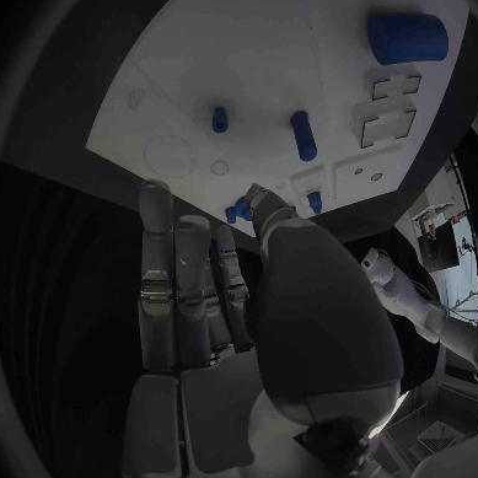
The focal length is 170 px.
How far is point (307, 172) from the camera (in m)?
0.228
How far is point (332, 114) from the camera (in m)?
0.143
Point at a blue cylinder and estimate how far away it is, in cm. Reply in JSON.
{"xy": [306, 148], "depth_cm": 12.3}
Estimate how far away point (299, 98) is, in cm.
11.6
